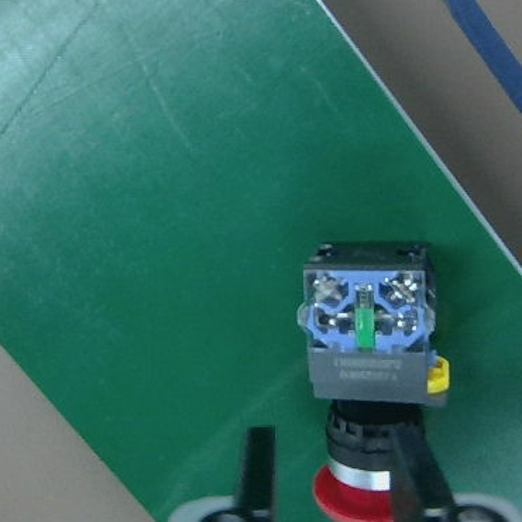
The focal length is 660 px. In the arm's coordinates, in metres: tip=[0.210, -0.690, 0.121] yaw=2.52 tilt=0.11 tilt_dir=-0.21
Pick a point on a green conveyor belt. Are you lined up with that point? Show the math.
Green conveyor belt: at (98, 96)
Going straight down, the gripper lands at: (334, 415)
Offset right in the picture: about -0.070 m
Offset up in the picture: about 0.093 m
Picture right, in the arm's axes = (cos(yaw), sin(yaw)) = (cos(2.52), sin(2.52)) = (-0.813, 0.582)
Picture up, in the arm's axes = (-sin(yaw), cos(yaw)) = (-0.582, -0.813)
Move = offset right * picture right + offset up * picture up = -0.070 * (-0.813, 0.582) + 0.093 * (-0.582, -0.813) = (0.003, -0.116) m
Target = tip + move = (0.210, -0.690) + (0.003, -0.116) = (0.213, -0.806) m
Length of the move = sqrt(0.003^2 + (-0.116)^2) = 0.116 m
Lined up (within 0.02 m)? 0.116 >= 0.02, so no
